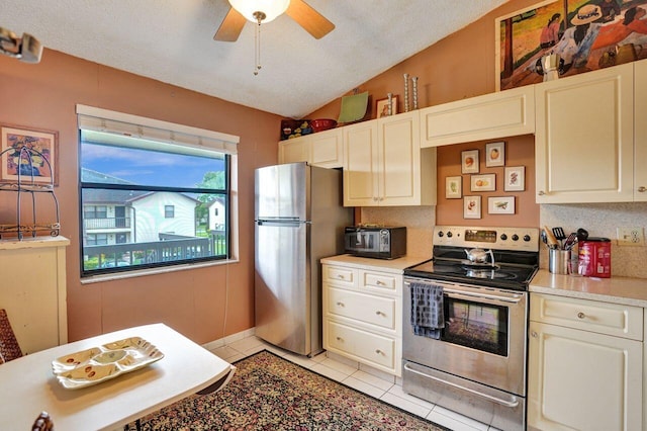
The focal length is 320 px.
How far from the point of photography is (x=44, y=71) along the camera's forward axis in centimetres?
223

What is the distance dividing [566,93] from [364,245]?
1849 mm

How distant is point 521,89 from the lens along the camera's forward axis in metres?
2.20

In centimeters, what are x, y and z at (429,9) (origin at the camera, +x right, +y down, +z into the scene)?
(81, -158, 245)

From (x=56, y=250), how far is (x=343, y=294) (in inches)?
80.2

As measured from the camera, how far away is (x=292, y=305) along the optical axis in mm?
3012

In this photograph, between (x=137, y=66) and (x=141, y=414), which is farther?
(x=137, y=66)

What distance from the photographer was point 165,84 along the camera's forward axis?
9.27ft

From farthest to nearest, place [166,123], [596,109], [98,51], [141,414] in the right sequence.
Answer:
[166,123], [98,51], [596,109], [141,414]

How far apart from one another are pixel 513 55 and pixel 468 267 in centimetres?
170

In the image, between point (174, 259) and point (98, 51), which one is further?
point (174, 259)

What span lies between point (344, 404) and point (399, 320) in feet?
2.36

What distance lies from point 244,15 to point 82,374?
1858 millimetres

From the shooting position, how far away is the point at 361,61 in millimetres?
2992

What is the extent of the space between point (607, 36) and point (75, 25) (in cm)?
354

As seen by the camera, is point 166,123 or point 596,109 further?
point 166,123

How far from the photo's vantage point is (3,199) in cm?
210

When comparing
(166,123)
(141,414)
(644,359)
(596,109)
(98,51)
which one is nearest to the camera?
(141,414)

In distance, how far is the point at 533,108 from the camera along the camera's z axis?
2156 millimetres

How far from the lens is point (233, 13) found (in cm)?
177

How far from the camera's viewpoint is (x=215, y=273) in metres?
3.22

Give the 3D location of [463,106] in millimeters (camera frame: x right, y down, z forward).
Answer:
(1059, -822, 2422)

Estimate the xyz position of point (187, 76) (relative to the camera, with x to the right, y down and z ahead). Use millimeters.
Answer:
(-1183, -1210, 2787)
